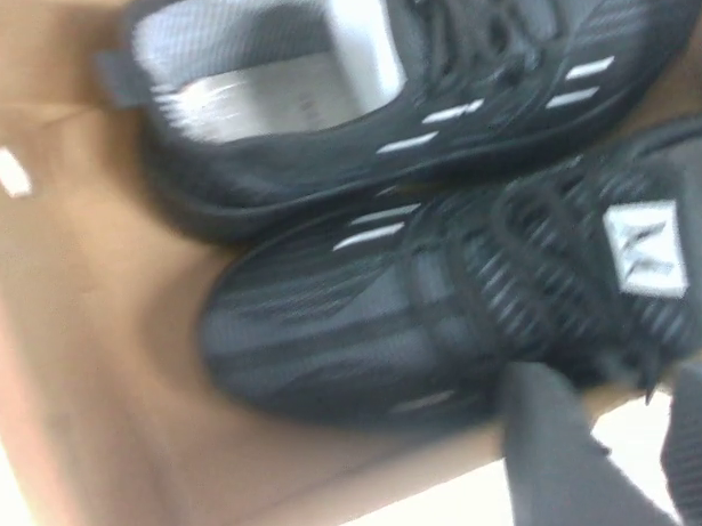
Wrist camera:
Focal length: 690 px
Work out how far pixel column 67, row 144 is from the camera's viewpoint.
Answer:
29.8 cm
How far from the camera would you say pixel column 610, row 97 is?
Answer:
28.2 cm
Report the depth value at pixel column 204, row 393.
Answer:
27.5 cm
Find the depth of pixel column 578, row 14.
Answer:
25.0 cm
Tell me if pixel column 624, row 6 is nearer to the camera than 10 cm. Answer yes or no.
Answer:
No
